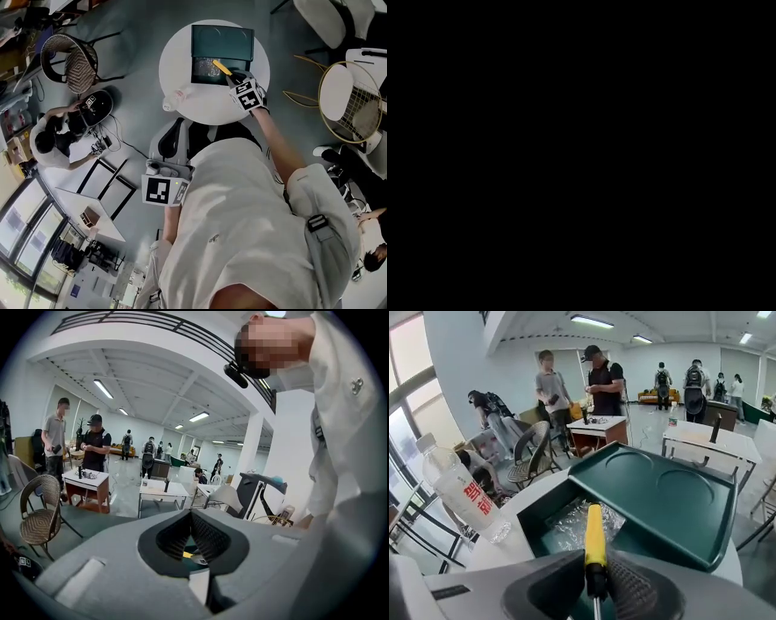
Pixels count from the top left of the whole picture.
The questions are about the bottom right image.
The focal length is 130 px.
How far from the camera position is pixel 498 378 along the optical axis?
9.265ft

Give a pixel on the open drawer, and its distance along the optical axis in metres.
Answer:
[561,521], 0.225 metres

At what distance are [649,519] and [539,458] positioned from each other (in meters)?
0.93

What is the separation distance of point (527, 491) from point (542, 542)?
183 mm

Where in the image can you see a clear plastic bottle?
(461, 493)

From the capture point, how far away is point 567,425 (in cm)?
173.1

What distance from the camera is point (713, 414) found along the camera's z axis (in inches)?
73.98

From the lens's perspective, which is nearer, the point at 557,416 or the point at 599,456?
the point at 599,456

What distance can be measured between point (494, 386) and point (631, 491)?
4.00m

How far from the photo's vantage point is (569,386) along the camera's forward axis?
434.5cm

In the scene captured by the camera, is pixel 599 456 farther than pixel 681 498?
Yes

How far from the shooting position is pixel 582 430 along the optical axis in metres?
1.58

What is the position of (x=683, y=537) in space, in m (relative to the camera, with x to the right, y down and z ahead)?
(0.104, 0.073, 0.100)

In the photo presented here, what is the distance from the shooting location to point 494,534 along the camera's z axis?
21.5cm

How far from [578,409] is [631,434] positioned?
6.088 feet

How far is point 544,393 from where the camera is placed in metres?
1.83

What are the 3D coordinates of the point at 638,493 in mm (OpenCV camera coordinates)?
(77, 38, 167)

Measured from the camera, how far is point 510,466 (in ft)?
8.26

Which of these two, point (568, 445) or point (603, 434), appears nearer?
point (603, 434)

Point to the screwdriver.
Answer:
[593, 529]
